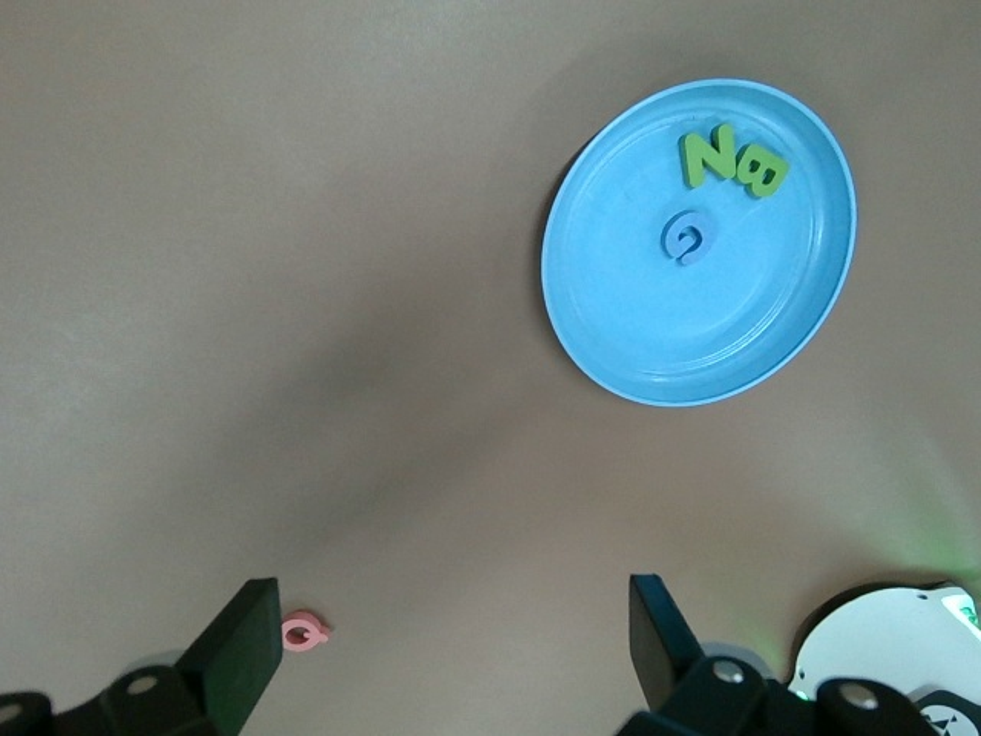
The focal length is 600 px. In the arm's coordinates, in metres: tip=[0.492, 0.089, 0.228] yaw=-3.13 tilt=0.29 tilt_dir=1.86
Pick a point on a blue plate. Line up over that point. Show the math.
Blue plate: at (644, 330)
Spot straight below the gripper: (442, 323)
Gap right in the picture ≈ 0.132 m
Gap up in the picture ≈ -0.009 m
Picture right, in the arm's axes = (cos(yaw), sin(yaw)) = (cos(-3.13), sin(-3.13)) = (-1.000, -0.012)
Picture up, in the arm's axes = (-sin(yaw), cos(yaw)) = (0.012, -1.000)
Move = gap right × picture right + gap up × picture up = 0.132 × (-1.000, -0.012) + (-0.009) × (0.012, -1.000) = (-0.132, 0.007) m
Target = tip + move = (0.492, 0.089) + (-0.132, 0.007) = (0.360, 0.096) m
Length of the move = √((-0.132)² + 0.007²) = 0.132 m
Lined up already (within 0.02 m)? 0.132 ≥ 0.02, so no
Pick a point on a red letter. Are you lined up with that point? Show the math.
Red letter: at (307, 630)
Spot straight below the gripper: (442, 323)
Gap right in the picture ≈ -0.116 m
Gap up in the picture ≈ -0.242 m
Picture right, in the arm's axes = (cos(yaw), sin(yaw)) = (cos(-3.13), sin(-3.13)) = (-1.000, -0.012)
Picture up, in the arm's axes = (-sin(yaw), cos(yaw)) = (0.012, -1.000)
Move = gap right × picture right + gap up × picture up = -0.116 × (-1.000, -0.012) + (-0.242) × (0.012, -1.000) = (0.113, 0.243) m
Target = tip + move = (0.492, 0.089) + (0.113, 0.243) = (0.605, 0.332) m
Length of the move = √(0.113² + 0.243²) = 0.268 m
Lined up (within 0.02 m)? 0.268 ≥ 0.02, so no
